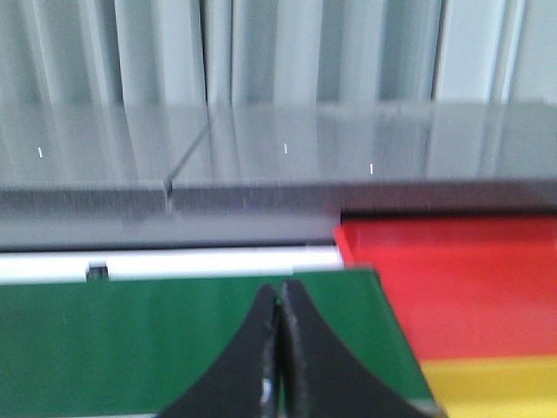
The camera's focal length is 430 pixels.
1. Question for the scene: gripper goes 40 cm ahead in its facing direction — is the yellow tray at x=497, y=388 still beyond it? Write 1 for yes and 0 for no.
0
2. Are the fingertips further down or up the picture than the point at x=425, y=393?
Up.
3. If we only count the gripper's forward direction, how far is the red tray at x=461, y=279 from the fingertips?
33.9 cm.
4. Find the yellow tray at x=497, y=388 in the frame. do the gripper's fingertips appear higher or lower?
Higher.
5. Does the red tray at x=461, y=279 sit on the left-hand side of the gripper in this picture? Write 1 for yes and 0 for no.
0
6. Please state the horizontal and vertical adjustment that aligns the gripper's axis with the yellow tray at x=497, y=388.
16.7 cm to the right, 18.3 cm down.
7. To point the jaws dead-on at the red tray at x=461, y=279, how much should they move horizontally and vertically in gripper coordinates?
20.9 cm to the right, 19.1 cm down.
